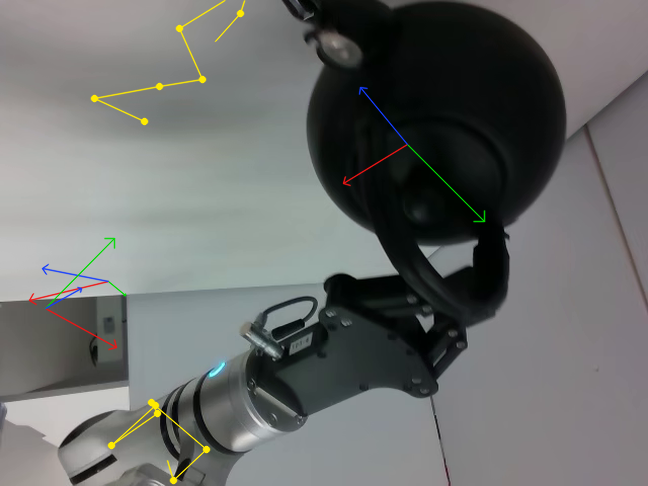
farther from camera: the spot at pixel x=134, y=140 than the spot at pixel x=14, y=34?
Yep
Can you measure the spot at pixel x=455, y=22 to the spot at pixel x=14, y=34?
24.6 cm
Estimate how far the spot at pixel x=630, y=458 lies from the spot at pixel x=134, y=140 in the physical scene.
48.4 cm
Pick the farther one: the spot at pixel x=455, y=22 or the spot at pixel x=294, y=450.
The spot at pixel x=294, y=450
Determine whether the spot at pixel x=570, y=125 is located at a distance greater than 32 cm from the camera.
Yep
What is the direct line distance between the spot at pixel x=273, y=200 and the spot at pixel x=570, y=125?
28.4 cm
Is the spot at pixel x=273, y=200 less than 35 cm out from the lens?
Nope
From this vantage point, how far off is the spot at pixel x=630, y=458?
52.8 cm
